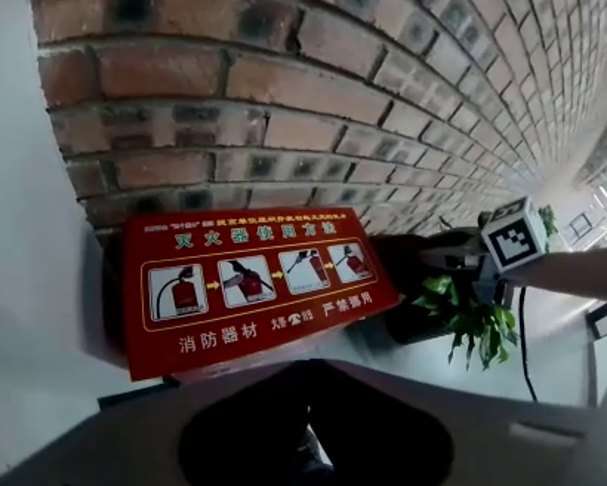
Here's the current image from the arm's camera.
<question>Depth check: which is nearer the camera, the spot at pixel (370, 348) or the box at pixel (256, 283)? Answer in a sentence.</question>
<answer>Measured from the camera, the closer of the spot at pixel (370, 348) and the box at pixel (256, 283) is the box at pixel (256, 283).</answer>
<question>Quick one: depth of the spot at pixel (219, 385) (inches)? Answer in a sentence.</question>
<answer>The spot at pixel (219, 385) is at a depth of 2.7 in.</answer>
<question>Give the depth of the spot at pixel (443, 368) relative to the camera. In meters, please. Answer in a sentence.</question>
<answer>Along the camera's viewing axis, the spot at pixel (443, 368) is 1.006 m out.</answer>
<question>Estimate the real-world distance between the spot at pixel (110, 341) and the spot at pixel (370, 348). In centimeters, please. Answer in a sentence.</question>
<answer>The real-world distance between the spot at pixel (110, 341) and the spot at pixel (370, 348) is approximately 96.6 cm.</answer>
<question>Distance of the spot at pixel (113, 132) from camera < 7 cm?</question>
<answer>No.</answer>
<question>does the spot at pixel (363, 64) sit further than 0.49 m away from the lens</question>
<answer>No.</answer>
